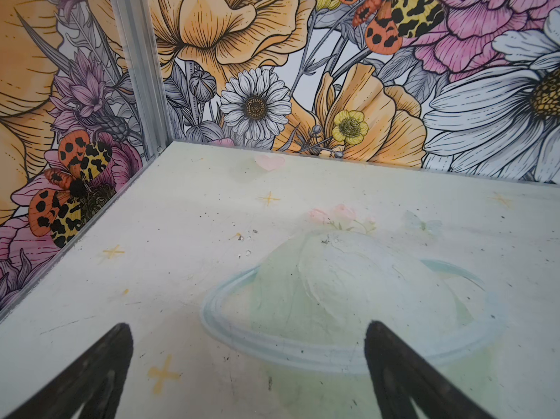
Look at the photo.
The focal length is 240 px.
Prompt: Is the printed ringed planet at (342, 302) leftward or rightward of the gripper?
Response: right

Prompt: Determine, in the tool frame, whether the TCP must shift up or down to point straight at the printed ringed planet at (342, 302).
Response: down

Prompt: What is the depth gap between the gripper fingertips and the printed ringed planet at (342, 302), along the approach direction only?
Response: 3.8 inches

